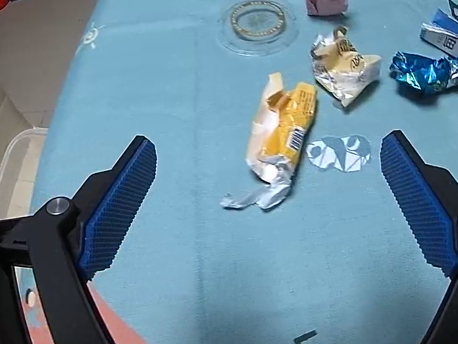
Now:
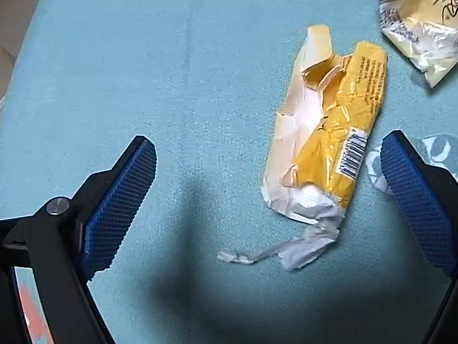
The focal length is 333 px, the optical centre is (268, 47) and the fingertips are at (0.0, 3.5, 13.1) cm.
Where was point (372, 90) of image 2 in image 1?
[307, 108]
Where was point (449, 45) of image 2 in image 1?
[353, 82]
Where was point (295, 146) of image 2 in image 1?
[264, 138]
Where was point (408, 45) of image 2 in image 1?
[330, 85]
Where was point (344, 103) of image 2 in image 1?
[290, 113]
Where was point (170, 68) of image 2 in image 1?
[180, 104]
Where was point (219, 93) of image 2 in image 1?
[215, 116]
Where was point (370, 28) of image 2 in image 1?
[308, 76]
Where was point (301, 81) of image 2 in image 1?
[266, 105]
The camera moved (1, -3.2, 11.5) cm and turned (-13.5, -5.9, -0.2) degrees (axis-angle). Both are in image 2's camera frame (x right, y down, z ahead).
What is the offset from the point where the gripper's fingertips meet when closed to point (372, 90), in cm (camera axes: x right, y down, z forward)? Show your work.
In image 1: (307, 108)
Lens distortion: small
Corrected for the turn = (307, 108) rotated by (13.5, 5.9, 0.2) degrees = (342, 29)
Parallax in y = 29 − 90 = -61 px
Pixels from centre = 29 − 47 = -18 px
Depth = (focal length × move down − pixels from centre × move ahead) / parallax = (333 × (-3.2) − (-18) × 11.5) / (-61) = (-1065.6 − (-207)) / (-61) = -858.6 / (-61) = 14.1 cm
Right of the camera ≈ 4.6 cm
Down from the camera ≈ 1.9 cm
From the fingertips = (right, down, depth) − fingertips = (4.6, 1.9, 14.1) − (0.0, 3.5, 13.1) = (4.6, -1.6, 1.0) cm
Would the fingertips close on that exact spot? maybe
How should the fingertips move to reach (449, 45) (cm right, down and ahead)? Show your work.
In image 1: (353, 82)
Lens distortion: too large to triangulate
Depth ≈ 14.6 cm
Right of the camera ≈ 8.9 cm
Down from the camera ≈ -0.1 cm
From the fingertips = (right, down, depth) − fingertips = (8.9, -0.1, 14.6) − (0.0, 3.5, 13.1) = (8.9, -3.6, 1.5) cm
Would the fingertips close on that exact spot? no
